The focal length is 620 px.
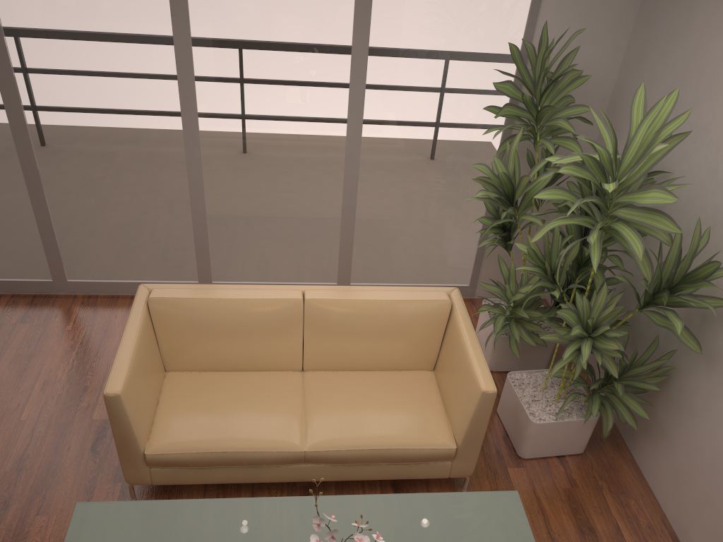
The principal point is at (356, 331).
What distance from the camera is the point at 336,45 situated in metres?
3.64

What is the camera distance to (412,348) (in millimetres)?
3471

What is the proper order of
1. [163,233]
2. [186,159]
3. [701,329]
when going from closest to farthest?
1. [701,329]
2. [186,159]
3. [163,233]

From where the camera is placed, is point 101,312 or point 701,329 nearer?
point 701,329

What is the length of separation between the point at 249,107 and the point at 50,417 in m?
2.19

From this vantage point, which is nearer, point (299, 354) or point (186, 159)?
point (299, 354)

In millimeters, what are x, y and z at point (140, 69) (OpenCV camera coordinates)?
(-1257, -1526, 3629)

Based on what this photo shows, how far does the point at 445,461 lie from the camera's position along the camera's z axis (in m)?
3.20

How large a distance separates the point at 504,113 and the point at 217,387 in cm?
216

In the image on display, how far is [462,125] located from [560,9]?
0.84 metres

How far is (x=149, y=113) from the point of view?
3.79 m

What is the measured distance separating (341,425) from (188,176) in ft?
6.60

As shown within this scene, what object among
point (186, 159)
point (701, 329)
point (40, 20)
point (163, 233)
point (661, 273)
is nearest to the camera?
point (661, 273)

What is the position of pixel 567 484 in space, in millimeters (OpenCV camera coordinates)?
(1182, 861, 3504)

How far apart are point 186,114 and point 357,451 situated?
7.56 ft

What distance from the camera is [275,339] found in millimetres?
3358

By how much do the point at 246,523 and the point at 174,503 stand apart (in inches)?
12.3

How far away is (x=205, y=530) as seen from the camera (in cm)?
248

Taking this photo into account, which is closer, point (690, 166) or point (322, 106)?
point (690, 166)

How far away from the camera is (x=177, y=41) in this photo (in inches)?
140

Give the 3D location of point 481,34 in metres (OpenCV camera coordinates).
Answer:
(0.73, -1.75, 3.67)

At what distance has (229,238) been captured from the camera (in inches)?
172

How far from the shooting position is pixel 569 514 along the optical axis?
3345 millimetres
